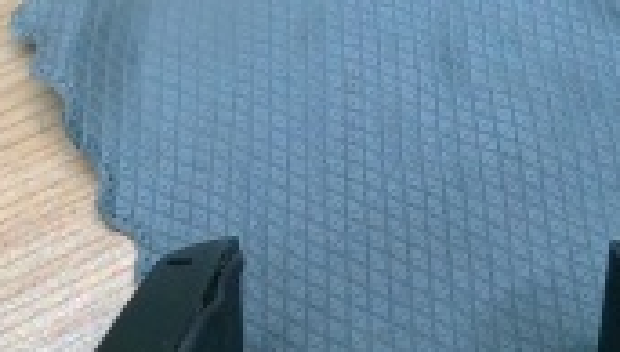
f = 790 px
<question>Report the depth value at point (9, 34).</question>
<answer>It's roughly 5.7 in from the lens.</answer>
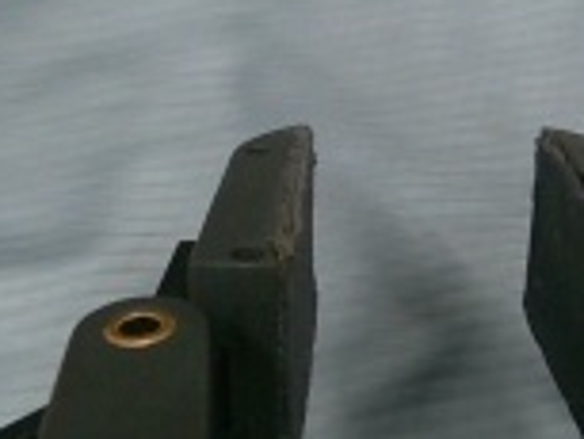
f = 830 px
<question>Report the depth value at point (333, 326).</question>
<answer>It's roughly 5.0 in from the lens.</answer>
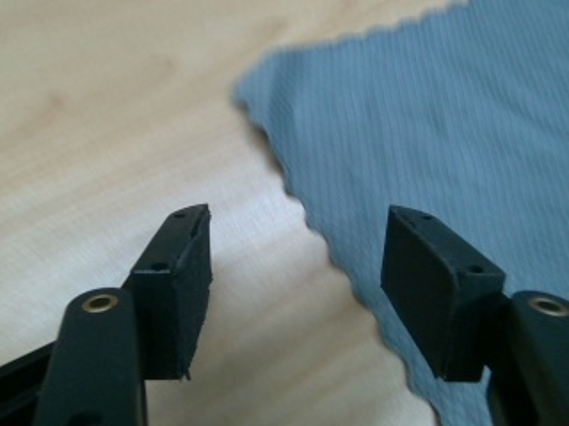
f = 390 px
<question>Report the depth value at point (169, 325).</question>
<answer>It's roughly 2.7 in from the lens.</answer>
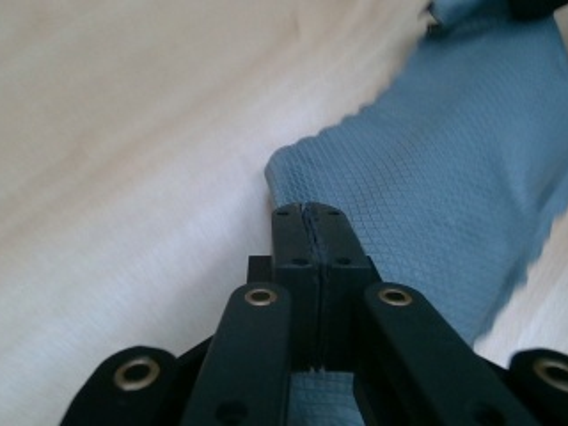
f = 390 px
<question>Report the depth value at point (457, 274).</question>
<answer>It's roughly 4.7 in from the lens.</answer>
